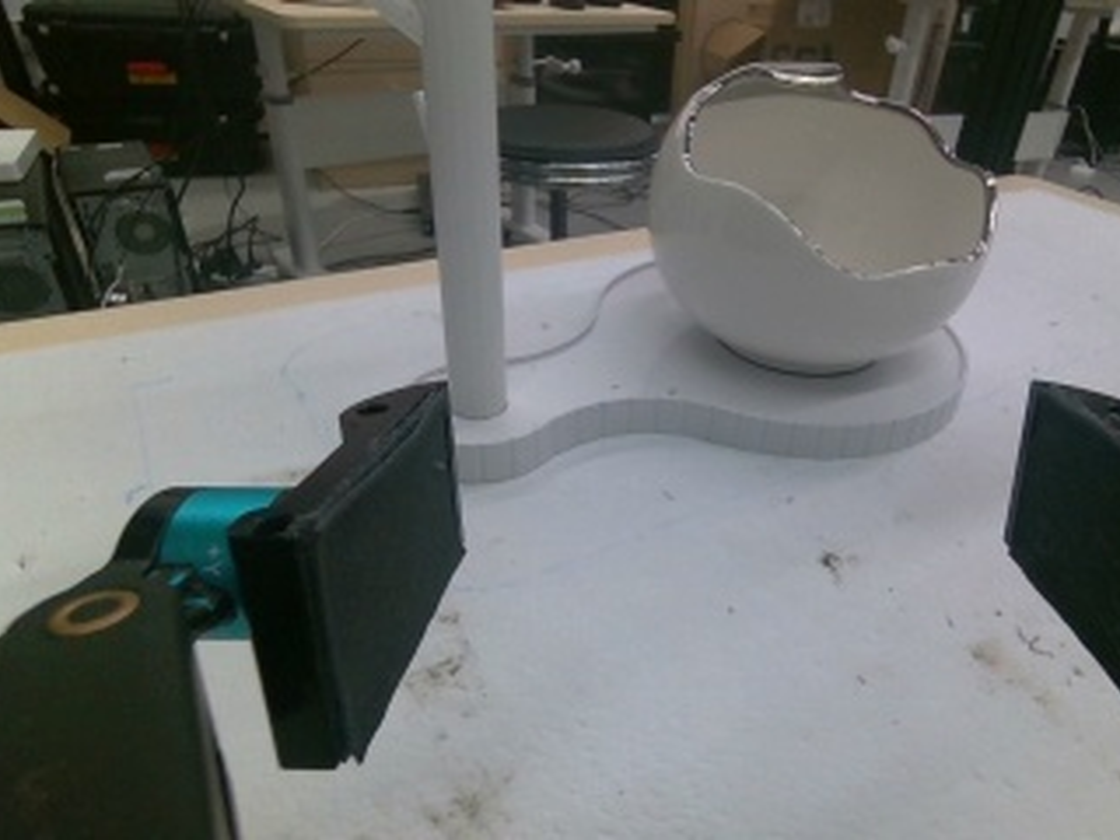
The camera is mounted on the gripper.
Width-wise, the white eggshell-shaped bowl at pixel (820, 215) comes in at 124 mm.
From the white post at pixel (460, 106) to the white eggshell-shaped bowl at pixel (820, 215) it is 198 mm.
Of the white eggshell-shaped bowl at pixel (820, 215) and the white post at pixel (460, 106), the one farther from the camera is the white eggshell-shaped bowl.
